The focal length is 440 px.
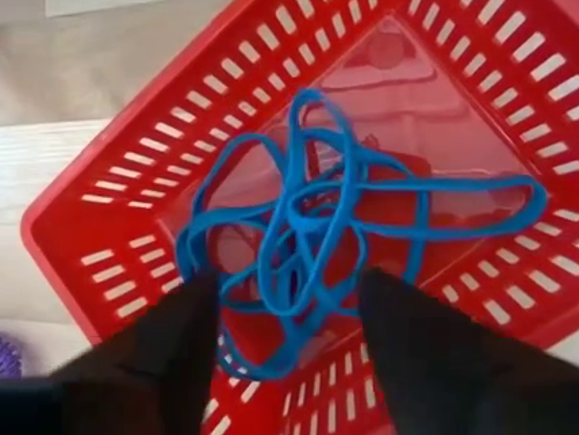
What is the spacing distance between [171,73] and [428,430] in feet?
0.332

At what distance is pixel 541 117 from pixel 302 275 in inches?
3.51

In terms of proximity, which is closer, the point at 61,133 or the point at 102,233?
the point at 102,233

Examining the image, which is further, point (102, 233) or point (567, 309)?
point (102, 233)

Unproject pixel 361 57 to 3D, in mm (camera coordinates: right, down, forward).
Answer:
(26, -57, 159)

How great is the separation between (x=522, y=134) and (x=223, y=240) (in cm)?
11.0

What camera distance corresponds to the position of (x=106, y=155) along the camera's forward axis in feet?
0.411

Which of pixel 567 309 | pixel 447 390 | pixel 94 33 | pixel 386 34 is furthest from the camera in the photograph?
pixel 94 33

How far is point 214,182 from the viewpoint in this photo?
0.171 m

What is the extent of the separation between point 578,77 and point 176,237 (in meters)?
0.138

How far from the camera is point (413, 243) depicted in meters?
0.158

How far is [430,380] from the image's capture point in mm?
75

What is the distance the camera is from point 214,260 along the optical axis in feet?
0.569

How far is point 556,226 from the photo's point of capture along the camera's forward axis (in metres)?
0.139

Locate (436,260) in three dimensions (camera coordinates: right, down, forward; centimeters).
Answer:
(5.1, 1.5, 16.0)

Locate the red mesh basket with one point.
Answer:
(92,201)

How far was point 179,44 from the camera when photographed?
0.173 m

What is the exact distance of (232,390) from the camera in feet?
0.513
